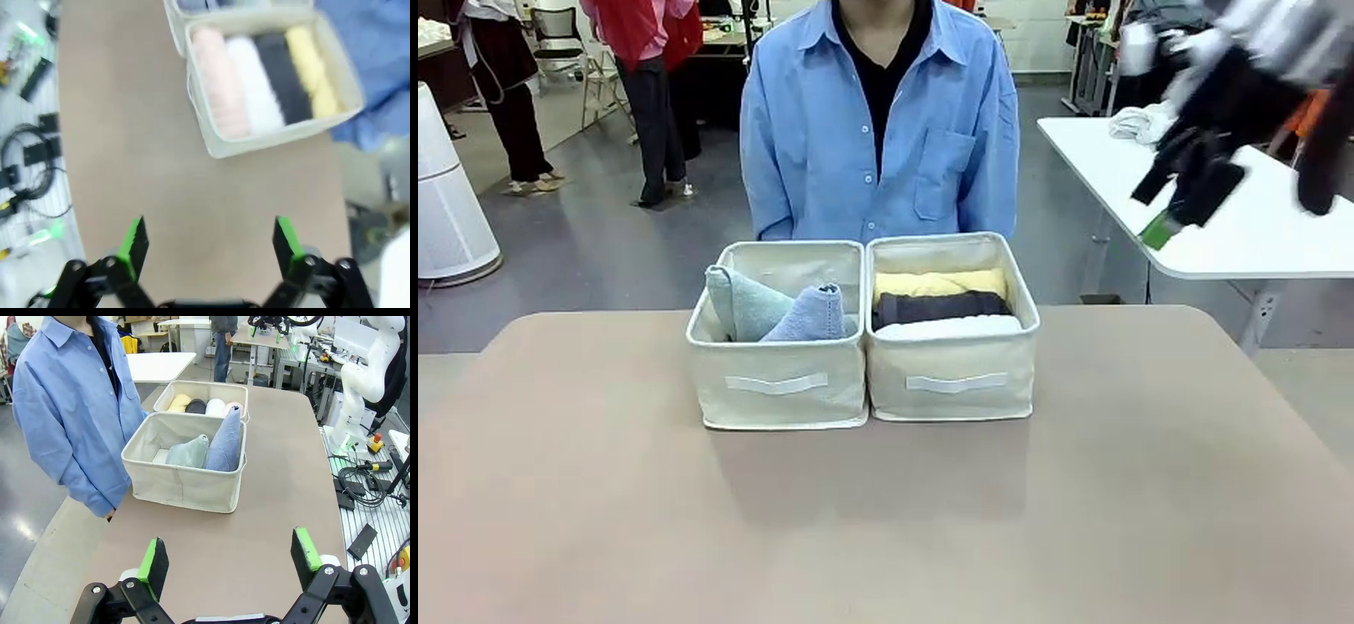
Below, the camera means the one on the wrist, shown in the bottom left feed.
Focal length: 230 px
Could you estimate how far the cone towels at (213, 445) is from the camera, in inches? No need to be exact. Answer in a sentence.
The distance from the camera to the cone towels at (213, 445) is 22 in.

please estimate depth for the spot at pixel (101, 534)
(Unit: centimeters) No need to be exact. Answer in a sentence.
From the viewpoint of this photo, the spot at pixel (101, 534) is 148 cm away.

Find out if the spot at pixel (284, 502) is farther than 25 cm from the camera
yes

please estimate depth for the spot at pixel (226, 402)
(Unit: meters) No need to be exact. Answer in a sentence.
The camera is separated from the spot at pixel (226, 402) by 0.83 m.

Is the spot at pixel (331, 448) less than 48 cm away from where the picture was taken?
no

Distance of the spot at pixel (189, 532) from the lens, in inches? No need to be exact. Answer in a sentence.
Measured from the camera, the spot at pixel (189, 532) is 21 in away.

